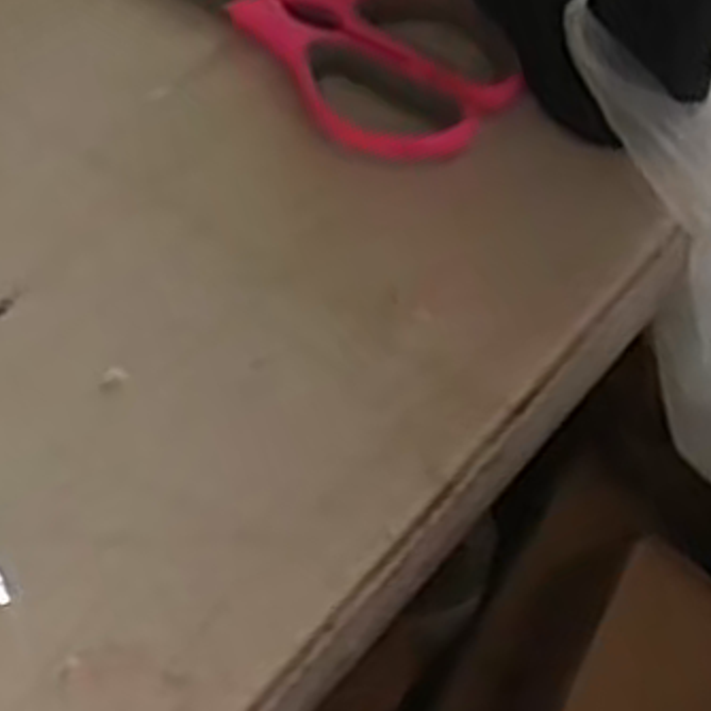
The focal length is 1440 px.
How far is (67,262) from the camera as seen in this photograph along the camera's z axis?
1.565 ft

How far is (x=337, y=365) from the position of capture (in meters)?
0.460

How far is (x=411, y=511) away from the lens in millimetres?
435

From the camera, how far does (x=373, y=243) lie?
1.599ft

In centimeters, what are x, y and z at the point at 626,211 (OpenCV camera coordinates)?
(9.1, -4.9, 49.6)

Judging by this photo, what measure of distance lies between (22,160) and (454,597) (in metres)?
0.559

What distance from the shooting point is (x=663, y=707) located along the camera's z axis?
92.8 cm

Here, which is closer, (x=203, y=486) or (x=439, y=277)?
(x=203, y=486)

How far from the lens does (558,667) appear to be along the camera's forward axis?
0.996 m

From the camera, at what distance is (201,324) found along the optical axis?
1.532 feet

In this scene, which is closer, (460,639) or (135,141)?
(135,141)

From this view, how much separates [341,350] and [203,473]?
0.063m

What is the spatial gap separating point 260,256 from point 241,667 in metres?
0.146

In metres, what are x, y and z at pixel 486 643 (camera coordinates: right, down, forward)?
(0.087, 0.192, 0.981)

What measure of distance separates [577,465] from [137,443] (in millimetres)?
630

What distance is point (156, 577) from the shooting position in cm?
41.2

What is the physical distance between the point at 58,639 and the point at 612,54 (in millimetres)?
260

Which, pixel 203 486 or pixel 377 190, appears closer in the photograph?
pixel 203 486

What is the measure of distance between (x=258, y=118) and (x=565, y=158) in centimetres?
10.9

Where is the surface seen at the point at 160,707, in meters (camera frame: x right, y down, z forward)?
(-0.053, 0.096, 0.393)

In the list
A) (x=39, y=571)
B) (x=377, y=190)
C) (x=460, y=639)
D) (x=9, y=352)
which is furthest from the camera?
(x=460, y=639)

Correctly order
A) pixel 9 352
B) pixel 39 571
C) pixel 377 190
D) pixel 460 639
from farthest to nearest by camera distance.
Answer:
1. pixel 460 639
2. pixel 377 190
3. pixel 9 352
4. pixel 39 571

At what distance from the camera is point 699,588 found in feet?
3.183
